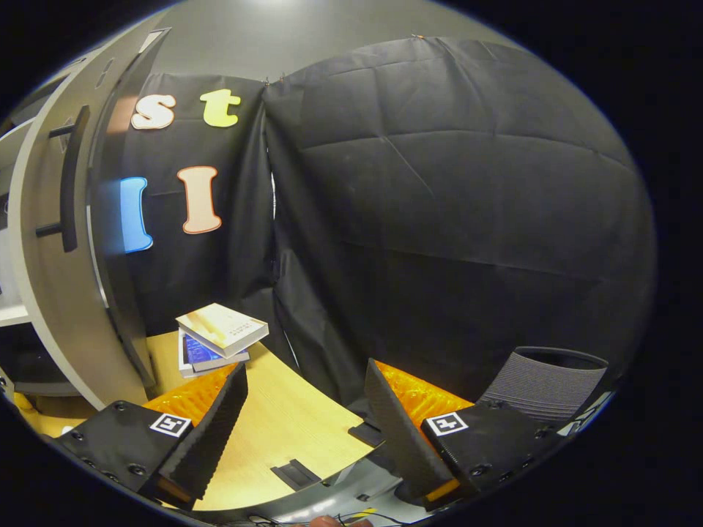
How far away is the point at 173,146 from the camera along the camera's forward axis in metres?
0.59

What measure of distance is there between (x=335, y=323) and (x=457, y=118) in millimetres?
876

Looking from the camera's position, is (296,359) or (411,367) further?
(296,359)

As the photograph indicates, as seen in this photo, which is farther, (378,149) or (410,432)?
(378,149)

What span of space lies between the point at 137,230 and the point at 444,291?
944 mm

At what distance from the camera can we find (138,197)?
0.48 metres

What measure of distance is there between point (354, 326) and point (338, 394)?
474mm

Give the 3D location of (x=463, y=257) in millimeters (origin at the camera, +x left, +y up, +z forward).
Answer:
(-275, 18, 524)

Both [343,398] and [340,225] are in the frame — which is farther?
[343,398]

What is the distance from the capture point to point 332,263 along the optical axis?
30.78 inches

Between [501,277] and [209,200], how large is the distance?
3.347 ft

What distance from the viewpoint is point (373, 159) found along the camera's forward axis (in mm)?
586

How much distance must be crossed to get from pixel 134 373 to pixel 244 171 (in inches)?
36.94

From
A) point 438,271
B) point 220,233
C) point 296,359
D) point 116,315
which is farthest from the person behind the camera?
point 296,359

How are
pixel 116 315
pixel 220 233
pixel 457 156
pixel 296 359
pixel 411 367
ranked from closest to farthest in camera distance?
pixel 116 315, pixel 457 156, pixel 411 367, pixel 220 233, pixel 296 359

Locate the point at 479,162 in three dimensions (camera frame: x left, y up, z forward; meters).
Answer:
(-0.312, 0.261, 0.441)

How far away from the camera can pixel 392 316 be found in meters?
0.69

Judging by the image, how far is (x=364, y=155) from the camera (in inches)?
23.53

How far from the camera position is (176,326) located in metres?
0.70

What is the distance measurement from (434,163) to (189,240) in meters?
0.87

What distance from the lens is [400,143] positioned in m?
0.53

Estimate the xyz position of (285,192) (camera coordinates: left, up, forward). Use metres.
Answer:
(0.251, 0.322, 0.851)

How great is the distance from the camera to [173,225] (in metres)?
0.66
